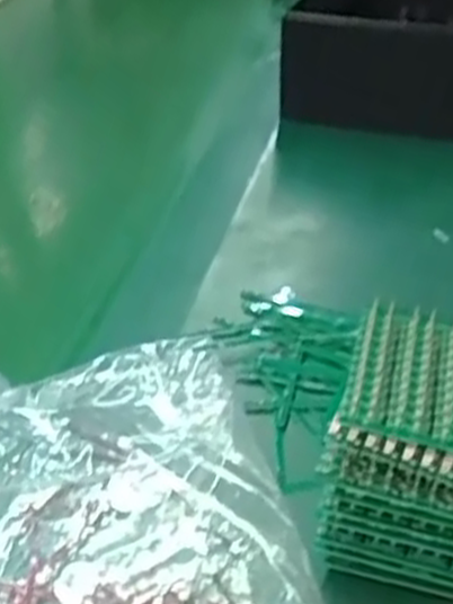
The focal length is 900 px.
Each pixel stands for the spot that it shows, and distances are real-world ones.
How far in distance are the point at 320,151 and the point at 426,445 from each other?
0.581 metres

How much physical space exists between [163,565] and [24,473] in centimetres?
9.0

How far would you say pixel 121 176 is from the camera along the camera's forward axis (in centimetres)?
143.8

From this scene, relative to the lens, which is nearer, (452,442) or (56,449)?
(452,442)

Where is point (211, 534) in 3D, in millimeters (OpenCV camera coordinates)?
(-7, 107, 403)

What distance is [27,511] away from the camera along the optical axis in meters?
0.414

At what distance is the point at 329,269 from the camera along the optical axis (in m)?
1.031

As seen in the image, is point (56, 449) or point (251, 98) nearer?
point (56, 449)

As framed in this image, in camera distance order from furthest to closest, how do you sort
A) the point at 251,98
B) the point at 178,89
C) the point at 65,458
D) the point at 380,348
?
the point at 178,89
the point at 251,98
the point at 65,458
the point at 380,348

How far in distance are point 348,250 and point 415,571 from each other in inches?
27.17

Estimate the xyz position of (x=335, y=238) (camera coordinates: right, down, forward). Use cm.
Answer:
(11.7, -6.8, 99.5)

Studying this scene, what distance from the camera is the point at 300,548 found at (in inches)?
15.40

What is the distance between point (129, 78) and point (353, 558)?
121.2 cm

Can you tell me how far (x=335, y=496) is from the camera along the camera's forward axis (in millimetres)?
363

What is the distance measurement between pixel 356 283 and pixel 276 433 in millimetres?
635

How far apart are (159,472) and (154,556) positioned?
0.170 feet

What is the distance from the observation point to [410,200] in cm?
96.4

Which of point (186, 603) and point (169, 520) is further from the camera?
point (169, 520)

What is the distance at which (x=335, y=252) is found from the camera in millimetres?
1025

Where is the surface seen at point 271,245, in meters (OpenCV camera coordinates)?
(0.030, -0.038, 0.622)

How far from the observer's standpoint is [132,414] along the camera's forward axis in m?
0.465

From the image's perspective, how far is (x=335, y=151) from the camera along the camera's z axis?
35.09 inches

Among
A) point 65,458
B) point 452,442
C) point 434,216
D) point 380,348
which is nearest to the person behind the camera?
point 452,442
